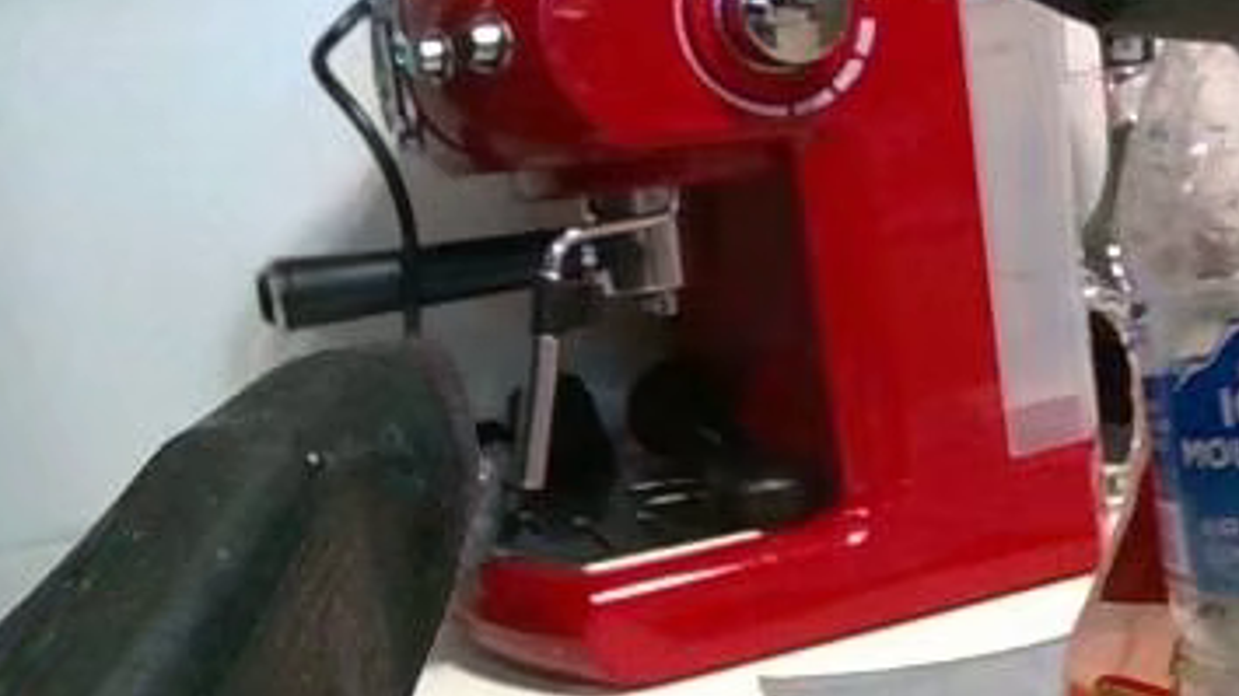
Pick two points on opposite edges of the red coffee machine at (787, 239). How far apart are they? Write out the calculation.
True size ≈ 20.3 cm
Opposite edges: (530, 282), (1066, 194)
Size in the image = √((1066 - 530)² + (282 - 194)²) = 543 px
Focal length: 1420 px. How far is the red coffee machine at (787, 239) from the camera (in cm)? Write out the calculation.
Distance from the camera = focal length × true size / size in the image = 1420 × 20.3 / 543 = 53.1 cm
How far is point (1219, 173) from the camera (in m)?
0.21
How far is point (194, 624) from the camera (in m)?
0.06
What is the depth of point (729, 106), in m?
0.49
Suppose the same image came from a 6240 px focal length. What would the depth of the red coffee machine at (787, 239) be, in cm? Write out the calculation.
Distance from the camera = focal length × true size / size in the image = 6240 × 20.3 / 543 = 233.3 cm
